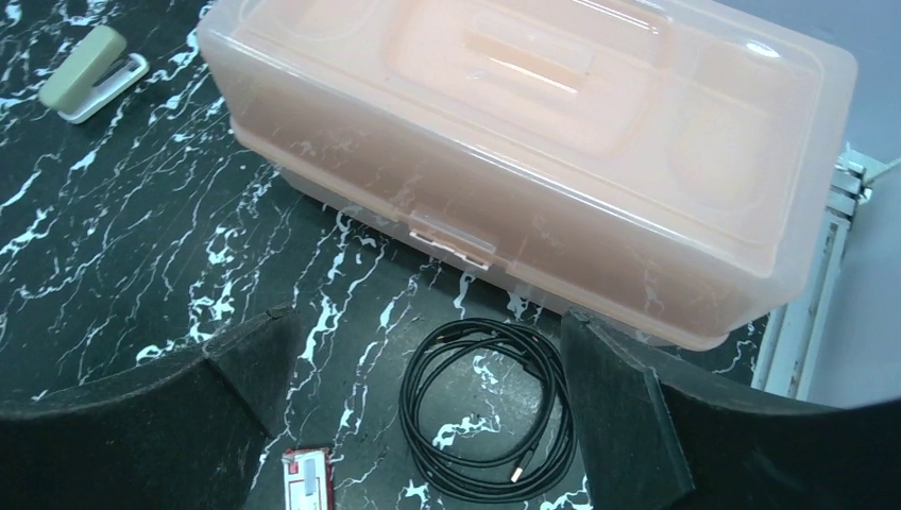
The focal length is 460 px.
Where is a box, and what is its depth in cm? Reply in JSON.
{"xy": [587, 143], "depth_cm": 27.2}
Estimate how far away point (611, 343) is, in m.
0.105
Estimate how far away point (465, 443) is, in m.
0.413
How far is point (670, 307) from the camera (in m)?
0.308
